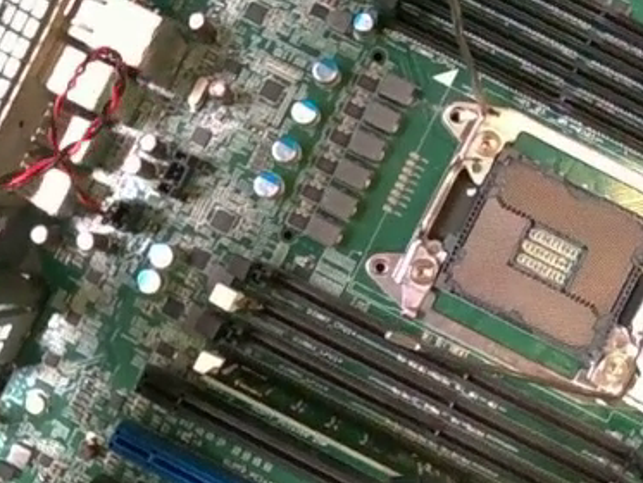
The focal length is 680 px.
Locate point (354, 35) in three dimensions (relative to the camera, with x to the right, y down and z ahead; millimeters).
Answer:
(11, -69, 226)

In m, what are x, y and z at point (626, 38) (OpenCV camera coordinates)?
(0.100, -0.066, 0.214)

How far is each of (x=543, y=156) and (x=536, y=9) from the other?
0.157ft

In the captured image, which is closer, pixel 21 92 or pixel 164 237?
pixel 21 92

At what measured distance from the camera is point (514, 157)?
8.54 inches

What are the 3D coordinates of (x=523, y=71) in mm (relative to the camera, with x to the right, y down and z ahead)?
(66, -55, 216)

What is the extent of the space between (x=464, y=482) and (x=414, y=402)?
30 millimetres

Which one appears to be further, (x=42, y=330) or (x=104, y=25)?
(x=42, y=330)

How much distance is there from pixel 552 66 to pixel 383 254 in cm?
8.2

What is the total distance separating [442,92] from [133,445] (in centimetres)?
15.3

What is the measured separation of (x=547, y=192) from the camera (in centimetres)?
21.8

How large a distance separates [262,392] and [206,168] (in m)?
0.077

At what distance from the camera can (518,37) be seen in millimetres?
217

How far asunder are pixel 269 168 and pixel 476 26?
0.269ft

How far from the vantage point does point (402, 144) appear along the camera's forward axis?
22.4 cm

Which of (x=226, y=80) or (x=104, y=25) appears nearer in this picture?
(x=104, y=25)

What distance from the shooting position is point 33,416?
23.6 cm

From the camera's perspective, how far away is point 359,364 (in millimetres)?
220

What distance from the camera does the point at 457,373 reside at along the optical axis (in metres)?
0.217

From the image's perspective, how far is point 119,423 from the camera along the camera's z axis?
22.7 centimetres

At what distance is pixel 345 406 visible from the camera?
0.223 m
